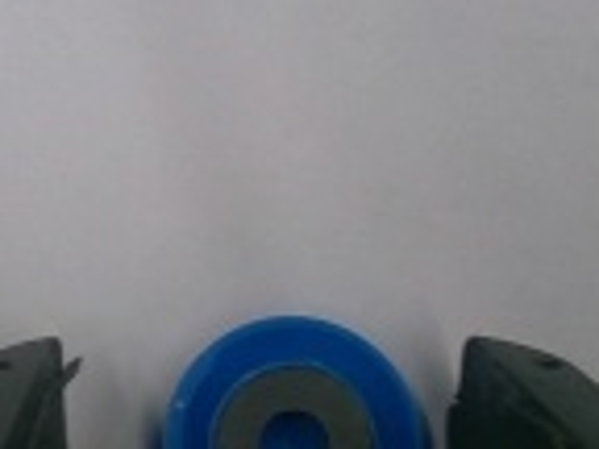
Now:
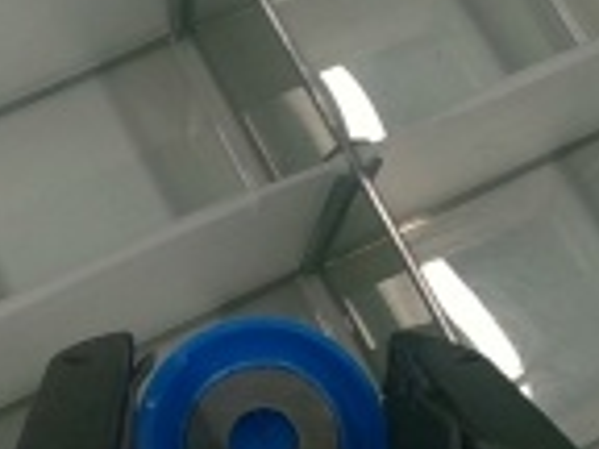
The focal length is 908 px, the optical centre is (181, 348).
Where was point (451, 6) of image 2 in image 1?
out of view
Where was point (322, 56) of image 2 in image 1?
out of view
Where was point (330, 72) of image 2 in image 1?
out of view
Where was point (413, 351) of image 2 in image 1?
on the gripper
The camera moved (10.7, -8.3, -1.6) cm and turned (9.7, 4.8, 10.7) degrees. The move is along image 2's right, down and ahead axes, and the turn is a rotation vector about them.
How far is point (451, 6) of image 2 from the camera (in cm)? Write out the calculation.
Match in image 1: out of view, so can't triangulate
Estimated depth ≈ 16.1 cm
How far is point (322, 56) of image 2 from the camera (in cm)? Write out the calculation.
Match in image 1: out of view, so can't triangulate
Estimated depth ≈ 15.9 cm
